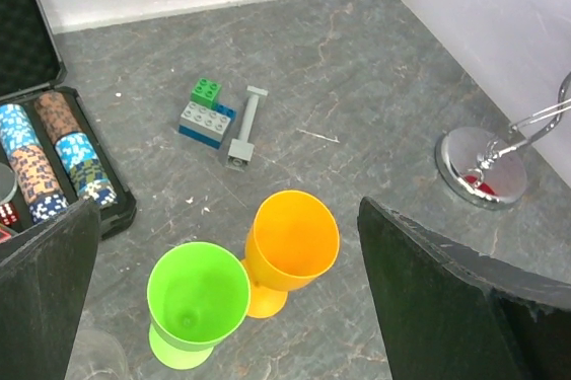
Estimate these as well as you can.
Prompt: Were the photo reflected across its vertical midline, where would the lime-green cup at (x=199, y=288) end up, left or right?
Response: right

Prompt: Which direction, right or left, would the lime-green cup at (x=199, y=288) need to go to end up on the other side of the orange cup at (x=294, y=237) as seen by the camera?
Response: right

